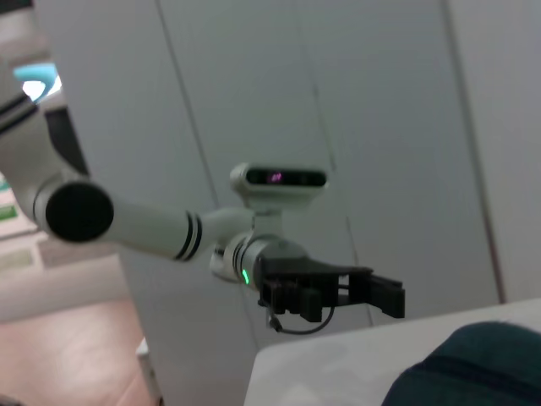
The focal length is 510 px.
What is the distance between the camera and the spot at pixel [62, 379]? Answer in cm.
255.9 centimeters
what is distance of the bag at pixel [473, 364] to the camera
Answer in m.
0.323 meters
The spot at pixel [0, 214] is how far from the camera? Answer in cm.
411.5 centimeters
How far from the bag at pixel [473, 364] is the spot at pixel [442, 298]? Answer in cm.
117.9 centimeters
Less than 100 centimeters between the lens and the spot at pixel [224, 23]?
no
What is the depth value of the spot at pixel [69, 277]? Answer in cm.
398.7 centimeters
